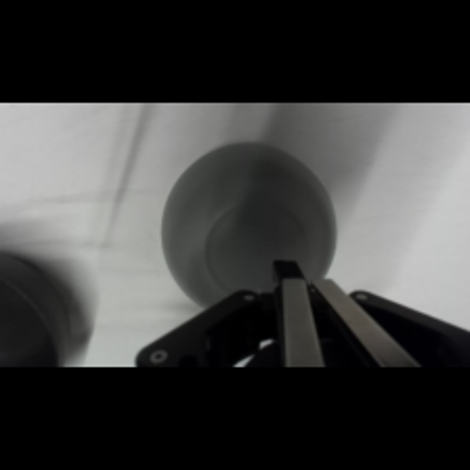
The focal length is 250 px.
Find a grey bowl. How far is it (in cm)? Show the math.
Pixel: (238, 208)
Endpoints: (163, 239), (328, 199)
Apparent size = sqrt((328 - 163)**2 + (239 - 199)**2) = 170 px
Actual size ~ 14.3 cm
Distance = focal length * actual size / apparent size = 250 * 14.3 / 170 = 21.0 cm
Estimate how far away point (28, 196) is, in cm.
23.1
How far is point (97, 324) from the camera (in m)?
0.27
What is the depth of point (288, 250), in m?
0.20
